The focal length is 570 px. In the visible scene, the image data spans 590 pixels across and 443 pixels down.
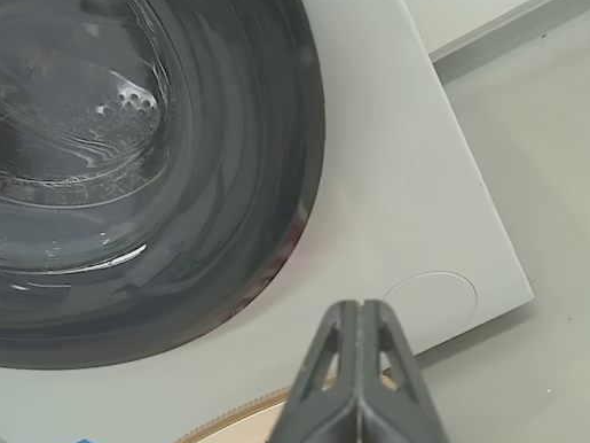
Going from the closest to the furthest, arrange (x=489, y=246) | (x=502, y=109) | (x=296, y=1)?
(x=296, y=1) → (x=489, y=246) → (x=502, y=109)

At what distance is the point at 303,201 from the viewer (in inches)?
19.00

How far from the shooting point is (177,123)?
1.575 ft

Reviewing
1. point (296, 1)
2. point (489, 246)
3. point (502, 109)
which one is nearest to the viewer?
point (296, 1)

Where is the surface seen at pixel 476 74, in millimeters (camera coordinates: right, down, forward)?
(371, -301, 1165)

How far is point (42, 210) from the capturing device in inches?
21.43

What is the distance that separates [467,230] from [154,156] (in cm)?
28.9

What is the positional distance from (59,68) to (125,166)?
0.087m

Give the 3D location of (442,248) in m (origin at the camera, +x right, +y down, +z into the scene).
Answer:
(0.145, 0.026, 0.545)

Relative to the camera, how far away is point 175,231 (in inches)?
19.74

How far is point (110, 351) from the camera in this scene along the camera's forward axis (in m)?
0.541

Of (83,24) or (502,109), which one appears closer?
(83,24)

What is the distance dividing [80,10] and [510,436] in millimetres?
520

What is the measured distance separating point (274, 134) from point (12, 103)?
0.723 feet

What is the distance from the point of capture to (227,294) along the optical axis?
513mm

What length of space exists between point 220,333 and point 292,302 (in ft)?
0.271

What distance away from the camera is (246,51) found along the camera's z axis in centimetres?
42.8

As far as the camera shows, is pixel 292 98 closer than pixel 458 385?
Yes

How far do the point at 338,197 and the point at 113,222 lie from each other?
0.197 m

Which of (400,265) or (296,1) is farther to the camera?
(400,265)

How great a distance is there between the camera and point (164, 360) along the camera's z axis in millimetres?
602

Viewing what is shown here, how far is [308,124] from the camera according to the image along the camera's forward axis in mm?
452

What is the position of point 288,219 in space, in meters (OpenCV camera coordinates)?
(-0.005, -0.001, 0.486)
